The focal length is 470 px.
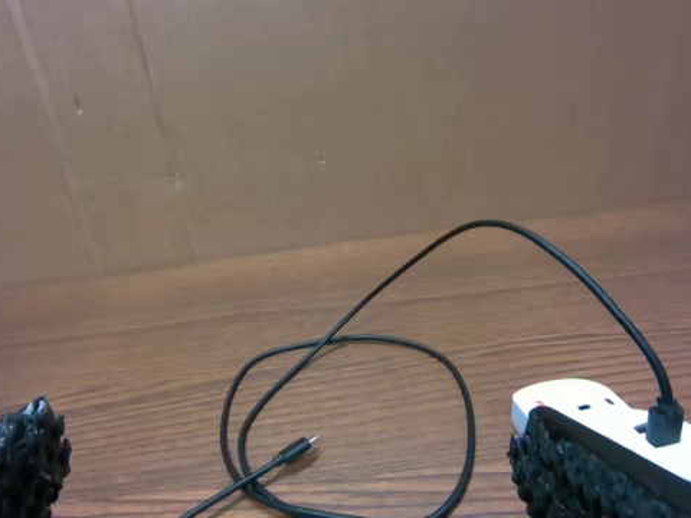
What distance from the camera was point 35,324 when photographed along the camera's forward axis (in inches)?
20.69

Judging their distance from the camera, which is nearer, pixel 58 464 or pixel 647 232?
pixel 58 464

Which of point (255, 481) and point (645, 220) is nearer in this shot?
point (255, 481)

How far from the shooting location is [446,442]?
1.057 feet

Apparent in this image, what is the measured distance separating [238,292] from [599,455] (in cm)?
49.5

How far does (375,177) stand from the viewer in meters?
0.604

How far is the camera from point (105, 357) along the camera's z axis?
448 mm

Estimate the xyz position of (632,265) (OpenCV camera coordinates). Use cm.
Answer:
(29.2, 0.6, 50.7)

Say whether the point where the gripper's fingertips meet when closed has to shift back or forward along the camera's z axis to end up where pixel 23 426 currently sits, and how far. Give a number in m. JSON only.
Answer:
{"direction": "back", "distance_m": 0.019}

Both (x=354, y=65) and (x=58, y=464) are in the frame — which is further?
(x=354, y=65)

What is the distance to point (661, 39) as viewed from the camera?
55.7 centimetres

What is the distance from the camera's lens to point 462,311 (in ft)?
1.520

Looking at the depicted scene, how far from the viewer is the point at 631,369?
37.0 cm

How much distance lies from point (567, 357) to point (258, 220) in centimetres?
39.5

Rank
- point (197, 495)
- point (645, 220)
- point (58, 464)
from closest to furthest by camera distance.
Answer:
1. point (58, 464)
2. point (197, 495)
3. point (645, 220)

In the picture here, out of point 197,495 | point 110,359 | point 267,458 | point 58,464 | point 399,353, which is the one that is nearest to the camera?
point 58,464

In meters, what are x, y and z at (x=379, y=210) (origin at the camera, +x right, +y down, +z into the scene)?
(0.043, -0.064, 0.623)

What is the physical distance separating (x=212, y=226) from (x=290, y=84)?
212 millimetres

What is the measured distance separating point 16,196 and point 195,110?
27.9cm

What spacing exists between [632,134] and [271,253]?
47.3 cm

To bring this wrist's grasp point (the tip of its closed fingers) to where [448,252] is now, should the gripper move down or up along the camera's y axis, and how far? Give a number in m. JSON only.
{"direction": "up", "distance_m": 0.042}

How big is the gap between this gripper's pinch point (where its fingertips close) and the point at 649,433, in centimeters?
21.8

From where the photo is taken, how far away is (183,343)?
0.459 m

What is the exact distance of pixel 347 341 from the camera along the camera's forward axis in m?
0.436

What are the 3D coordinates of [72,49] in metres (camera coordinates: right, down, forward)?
(-0.325, -0.251, 0.522)

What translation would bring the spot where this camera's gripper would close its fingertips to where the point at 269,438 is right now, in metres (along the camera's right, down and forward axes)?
(-0.046, 0.097, 0.243)

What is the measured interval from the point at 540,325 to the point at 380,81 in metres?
0.325
